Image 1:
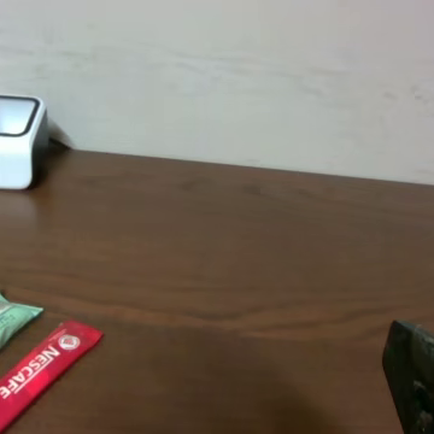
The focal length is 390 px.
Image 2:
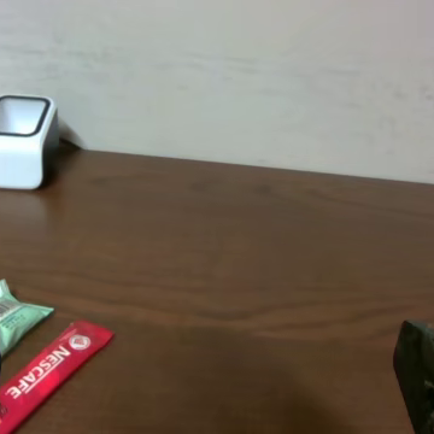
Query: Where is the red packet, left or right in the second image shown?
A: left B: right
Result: A
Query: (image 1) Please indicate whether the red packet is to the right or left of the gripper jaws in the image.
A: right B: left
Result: B
